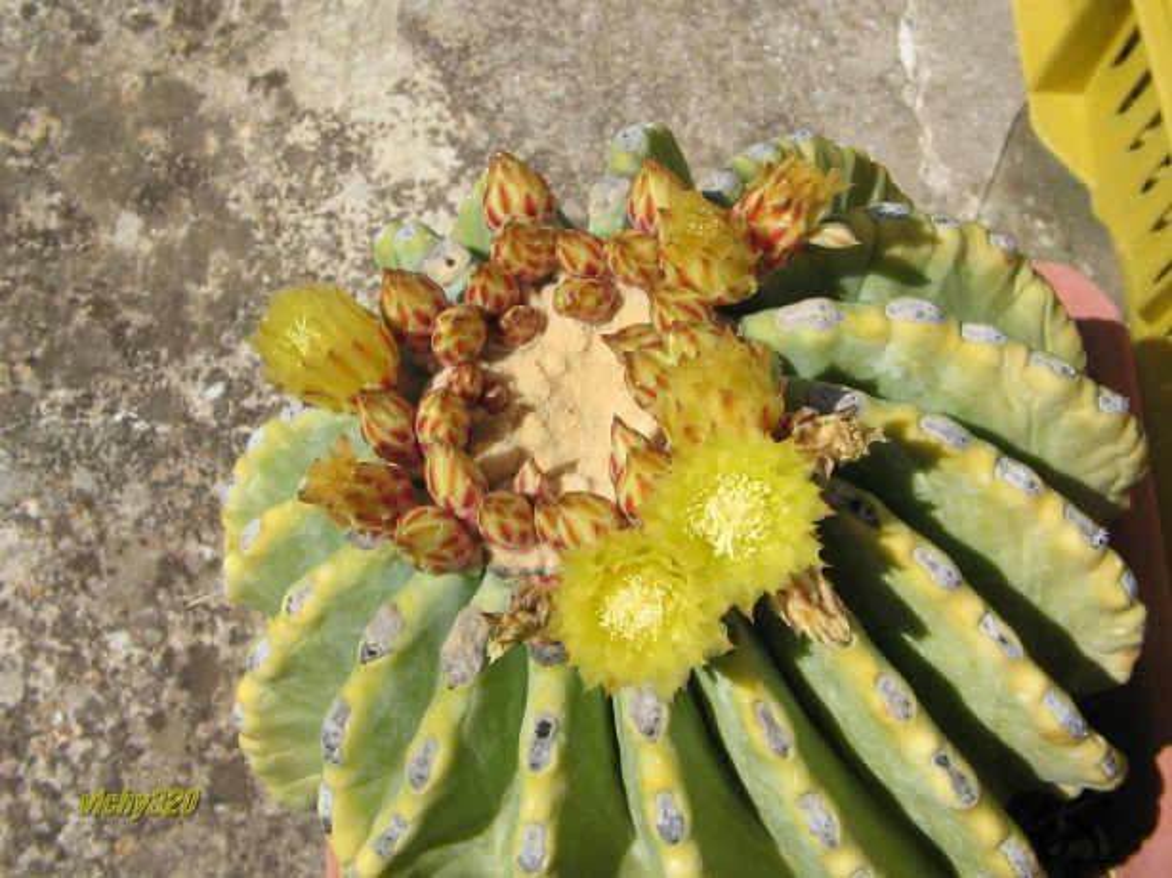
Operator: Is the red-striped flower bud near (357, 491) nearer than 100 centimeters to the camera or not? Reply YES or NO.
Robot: YES
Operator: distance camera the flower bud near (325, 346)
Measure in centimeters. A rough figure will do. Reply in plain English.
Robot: 50 centimeters, roughly.
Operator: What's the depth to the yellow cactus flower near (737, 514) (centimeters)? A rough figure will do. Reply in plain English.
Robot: The camera is 44 centimeters from the yellow cactus flower near (737, 514).
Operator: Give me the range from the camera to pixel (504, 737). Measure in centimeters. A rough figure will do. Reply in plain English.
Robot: It's 51 centimeters away.
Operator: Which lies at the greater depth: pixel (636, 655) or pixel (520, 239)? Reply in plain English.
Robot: Pixel (520, 239) sits farther back.
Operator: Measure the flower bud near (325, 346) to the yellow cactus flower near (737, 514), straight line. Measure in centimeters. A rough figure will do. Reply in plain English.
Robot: Roughly 13 centimeters.
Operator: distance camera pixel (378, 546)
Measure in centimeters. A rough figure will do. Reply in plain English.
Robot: Pixel (378, 546) sits about 51 centimeters away.
